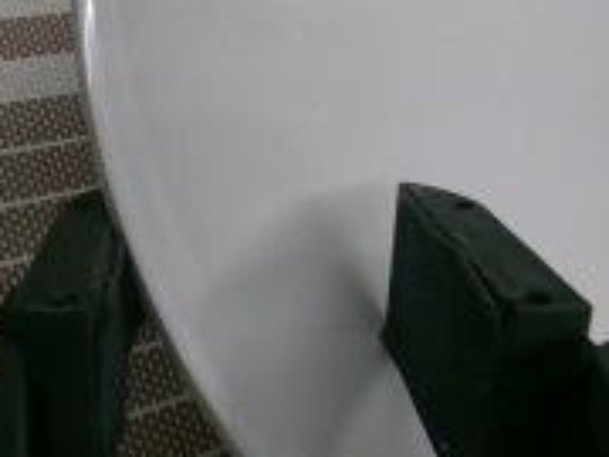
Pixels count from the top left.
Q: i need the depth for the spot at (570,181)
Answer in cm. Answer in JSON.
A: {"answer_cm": 13.2}
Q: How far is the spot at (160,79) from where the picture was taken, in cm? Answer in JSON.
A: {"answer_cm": 8.8}
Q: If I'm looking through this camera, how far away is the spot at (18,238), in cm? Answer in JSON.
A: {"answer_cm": 15.3}
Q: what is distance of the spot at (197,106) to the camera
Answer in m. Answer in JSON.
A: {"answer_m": 0.090}
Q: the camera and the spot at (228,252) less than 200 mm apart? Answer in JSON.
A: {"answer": true}
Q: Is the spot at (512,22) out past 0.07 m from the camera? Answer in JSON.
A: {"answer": true}
